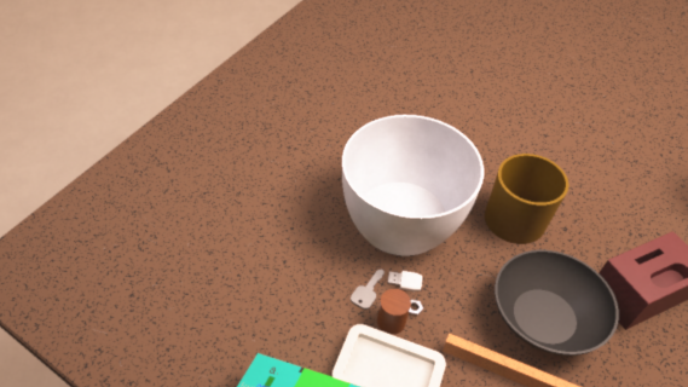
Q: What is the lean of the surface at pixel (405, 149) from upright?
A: Roughly 11 degrees.
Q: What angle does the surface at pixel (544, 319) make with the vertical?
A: Roughly 90 degrees.
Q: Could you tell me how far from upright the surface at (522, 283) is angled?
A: Roughly 47 degrees.
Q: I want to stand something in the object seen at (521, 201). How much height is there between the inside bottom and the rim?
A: Roughly 6.2 cm.
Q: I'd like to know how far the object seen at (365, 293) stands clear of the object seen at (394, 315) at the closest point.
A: Roughly 1.0 cm.
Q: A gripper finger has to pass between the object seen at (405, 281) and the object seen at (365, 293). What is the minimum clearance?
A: Roughly 0.5 cm.
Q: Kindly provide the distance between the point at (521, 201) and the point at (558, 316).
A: Roughly 10.8 cm.
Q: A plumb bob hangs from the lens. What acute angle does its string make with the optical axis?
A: Roughly 40 degrees.
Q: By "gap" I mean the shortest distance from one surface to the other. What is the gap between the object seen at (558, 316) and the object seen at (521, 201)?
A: Roughly 3.1 cm.
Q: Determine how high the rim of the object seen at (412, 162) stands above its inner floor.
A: Roughly 8.0 cm.
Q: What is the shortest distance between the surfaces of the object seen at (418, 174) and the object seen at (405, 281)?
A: Roughly 1.7 cm.
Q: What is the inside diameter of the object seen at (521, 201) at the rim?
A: Roughly 5.9 cm.
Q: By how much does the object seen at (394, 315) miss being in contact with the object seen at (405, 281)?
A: Roughly 2.1 cm.
